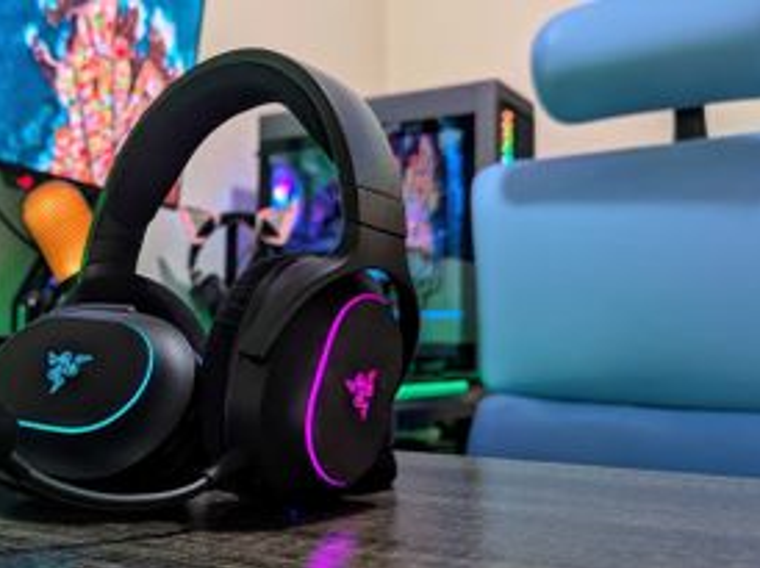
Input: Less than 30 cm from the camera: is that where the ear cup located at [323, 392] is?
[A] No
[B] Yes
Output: [A] No
